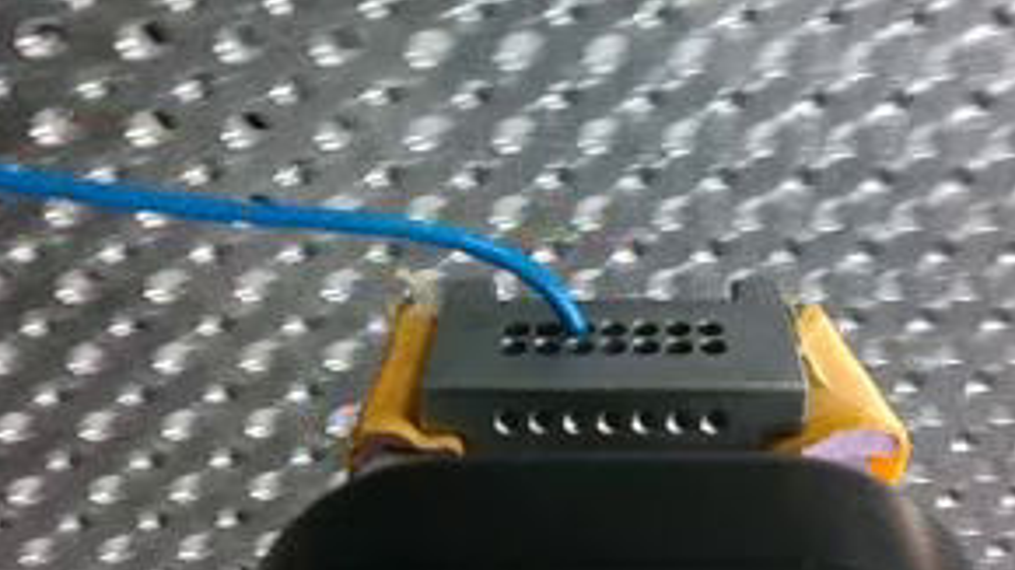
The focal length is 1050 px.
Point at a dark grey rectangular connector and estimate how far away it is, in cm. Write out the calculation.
Position in the image: (680, 375)
Edge pixels: (428, 365), (799, 365)
Span in pixels = 799 - 428 = 371 px
Actual span ≈ 4.1 cm
Depth = focal length × actual span / span in pixels = 1050 × 4.1 / 371 = 11.6 cm
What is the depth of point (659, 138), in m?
0.25
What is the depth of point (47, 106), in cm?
23.1
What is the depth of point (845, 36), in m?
0.24
